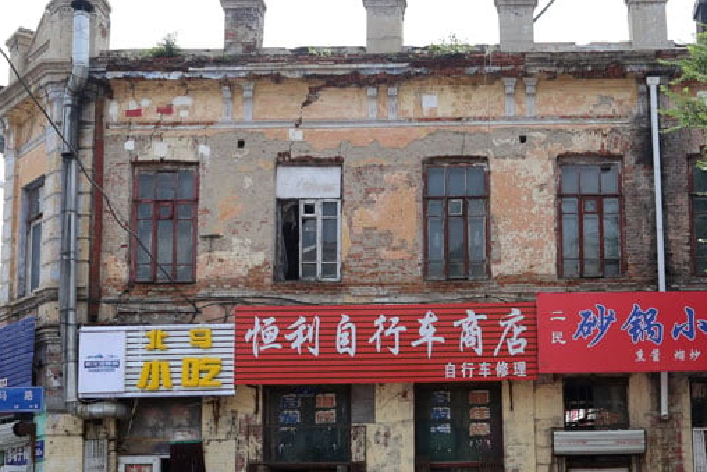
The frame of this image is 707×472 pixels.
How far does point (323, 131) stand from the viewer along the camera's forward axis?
1854 cm

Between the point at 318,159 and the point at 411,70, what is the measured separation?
226 cm

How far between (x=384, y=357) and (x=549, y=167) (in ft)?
14.6

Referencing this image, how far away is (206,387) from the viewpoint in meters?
17.3

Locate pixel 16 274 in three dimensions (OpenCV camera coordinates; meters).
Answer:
(-6.24, 0.77, 20.08)

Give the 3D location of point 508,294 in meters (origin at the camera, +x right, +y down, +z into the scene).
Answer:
(2.66, 1.00, 17.49)

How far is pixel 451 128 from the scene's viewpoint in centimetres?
1832

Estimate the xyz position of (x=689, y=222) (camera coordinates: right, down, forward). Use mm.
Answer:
(5884, -270, 17565)

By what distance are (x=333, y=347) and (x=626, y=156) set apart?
20.2ft

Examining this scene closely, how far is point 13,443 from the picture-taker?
62.8ft

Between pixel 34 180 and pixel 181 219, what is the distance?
3.20 m

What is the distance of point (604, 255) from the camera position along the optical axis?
1767 centimetres

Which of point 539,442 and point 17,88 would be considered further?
point 17,88

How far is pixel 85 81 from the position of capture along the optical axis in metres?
18.9

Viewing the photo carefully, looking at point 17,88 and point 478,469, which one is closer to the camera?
point 478,469

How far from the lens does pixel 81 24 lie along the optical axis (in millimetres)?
19149

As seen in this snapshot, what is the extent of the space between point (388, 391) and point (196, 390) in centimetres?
318

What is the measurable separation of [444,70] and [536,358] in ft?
17.5

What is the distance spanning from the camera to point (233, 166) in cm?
1862

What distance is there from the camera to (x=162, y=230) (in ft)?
61.5
